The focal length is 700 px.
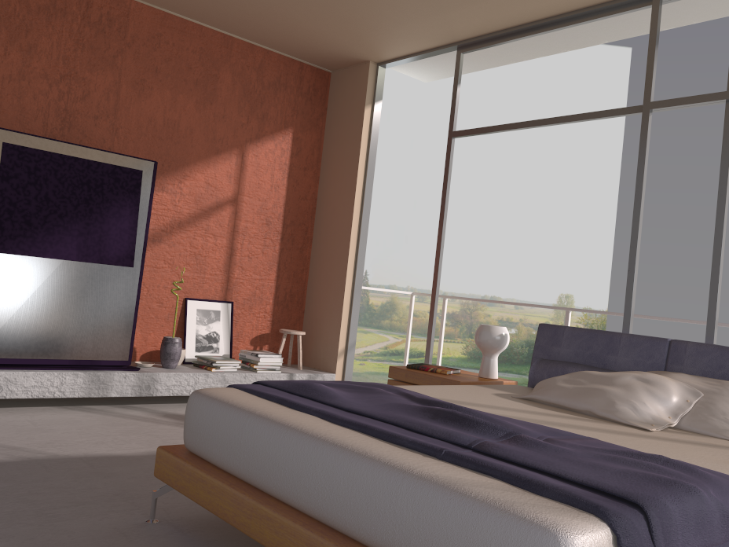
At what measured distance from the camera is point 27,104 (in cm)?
506

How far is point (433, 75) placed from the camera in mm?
6613

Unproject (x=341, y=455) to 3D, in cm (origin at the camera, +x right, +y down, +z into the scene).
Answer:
(-7, 54, 209)

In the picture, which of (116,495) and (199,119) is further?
(199,119)

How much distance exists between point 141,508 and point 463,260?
68.4 feet

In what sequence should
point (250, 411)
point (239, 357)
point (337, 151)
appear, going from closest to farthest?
point (250, 411) < point (239, 357) < point (337, 151)

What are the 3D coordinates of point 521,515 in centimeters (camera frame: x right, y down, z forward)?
(36, 56, 163)

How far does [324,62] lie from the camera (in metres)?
6.59

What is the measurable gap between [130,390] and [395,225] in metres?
18.7

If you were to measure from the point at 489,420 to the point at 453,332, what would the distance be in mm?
20940

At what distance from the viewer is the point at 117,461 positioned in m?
3.71

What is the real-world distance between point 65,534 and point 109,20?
4123mm

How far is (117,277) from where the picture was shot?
510cm

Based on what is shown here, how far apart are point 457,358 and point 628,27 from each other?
18.9 metres

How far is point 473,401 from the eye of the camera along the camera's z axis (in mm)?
3301

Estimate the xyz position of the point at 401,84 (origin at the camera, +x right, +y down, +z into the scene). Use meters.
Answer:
(1.27, -6.40, 23.49)

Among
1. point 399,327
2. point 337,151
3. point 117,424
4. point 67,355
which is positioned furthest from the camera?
point 399,327

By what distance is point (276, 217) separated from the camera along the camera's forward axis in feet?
21.3

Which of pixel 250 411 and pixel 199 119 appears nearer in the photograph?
pixel 250 411

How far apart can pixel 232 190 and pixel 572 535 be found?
5087 mm

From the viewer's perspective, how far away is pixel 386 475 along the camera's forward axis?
193 cm

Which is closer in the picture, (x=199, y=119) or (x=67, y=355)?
(x=67, y=355)

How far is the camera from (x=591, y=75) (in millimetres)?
23644
